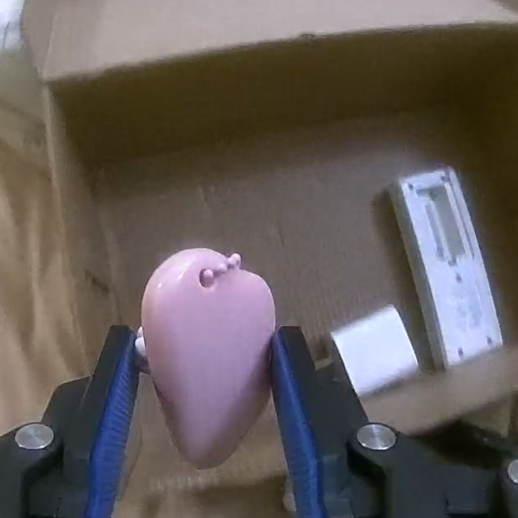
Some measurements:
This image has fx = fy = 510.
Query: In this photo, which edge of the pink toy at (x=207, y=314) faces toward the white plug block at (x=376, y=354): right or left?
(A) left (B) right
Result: B
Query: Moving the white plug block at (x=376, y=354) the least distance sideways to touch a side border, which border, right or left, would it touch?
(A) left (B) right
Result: B
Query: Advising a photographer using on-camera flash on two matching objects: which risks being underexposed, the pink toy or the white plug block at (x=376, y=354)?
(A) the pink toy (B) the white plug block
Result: B
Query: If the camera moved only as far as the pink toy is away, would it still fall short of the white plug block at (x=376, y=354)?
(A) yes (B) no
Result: A
